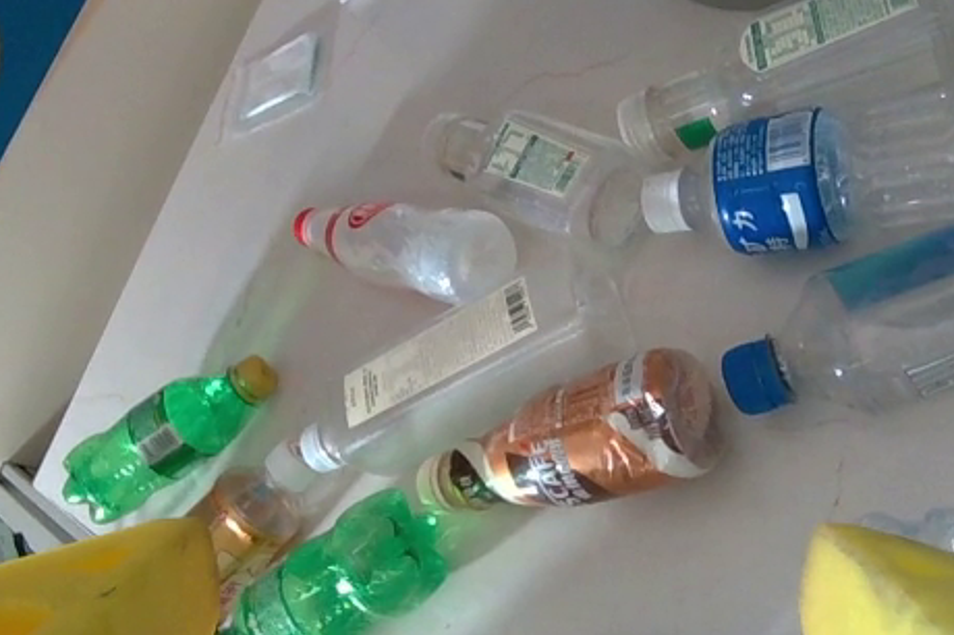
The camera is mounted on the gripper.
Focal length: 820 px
Suppose the green bottle at (195,416) got nudged directly toward the blue-labelled bottle at (814,177). Would it move to the left or right in the image?
right
A sideways reach starts at the blue-labelled bottle at (814,177) and ends at the green bottle at (195,416). Which image direction is that, right or left?
left
After applying np.flipud to the image, which would appear lower, the green bottle at (195,416) or the blue-labelled bottle at (814,177)?
the blue-labelled bottle
If both were identical tools, which would look smaller to this wrist camera, the blue-labelled bottle at (814,177) or the green bottle at (195,416)?
the green bottle
